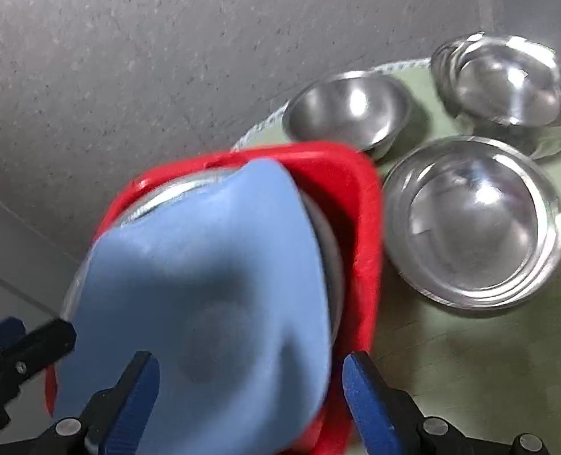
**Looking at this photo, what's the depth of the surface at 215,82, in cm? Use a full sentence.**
The range from the camera to the surface at 215,82 is 96.0 centimeters.

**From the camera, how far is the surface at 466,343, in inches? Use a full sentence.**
Relative to the camera, the surface at 466,343 sits at a depth of 7.1 inches.

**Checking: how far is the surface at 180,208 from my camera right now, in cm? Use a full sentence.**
From where the picture was taken, the surface at 180,208 is about 22.5 centimeters away.

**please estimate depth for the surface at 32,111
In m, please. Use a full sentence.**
The camera sees the surface at 32,111 at a depth of 0.793 meters.

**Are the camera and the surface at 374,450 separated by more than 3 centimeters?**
Yes

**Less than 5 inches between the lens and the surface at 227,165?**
No

